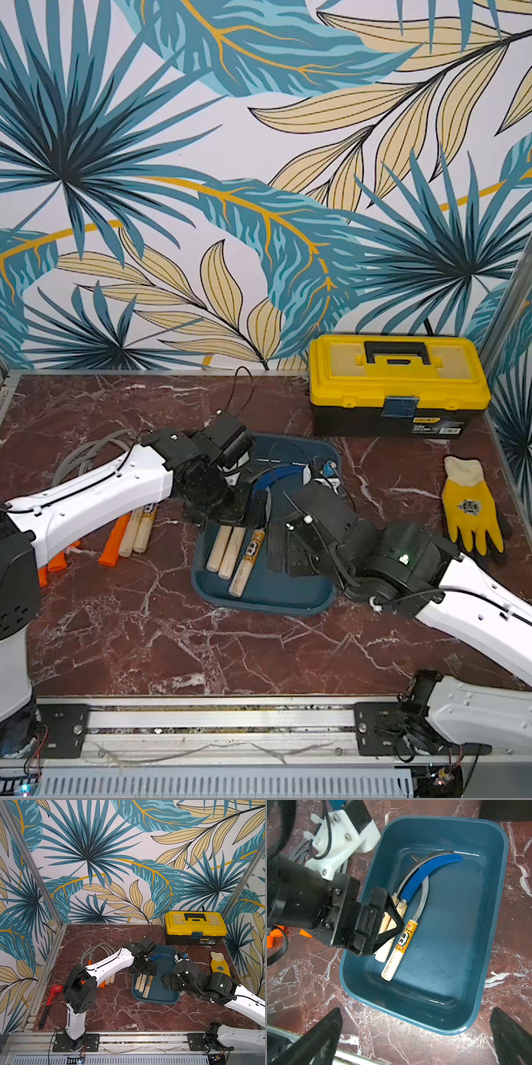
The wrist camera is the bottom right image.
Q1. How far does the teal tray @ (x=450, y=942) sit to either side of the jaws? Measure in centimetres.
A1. It comes to 7.1 centimetres right.

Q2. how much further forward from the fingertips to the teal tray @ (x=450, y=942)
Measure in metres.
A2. 0.208 metres.

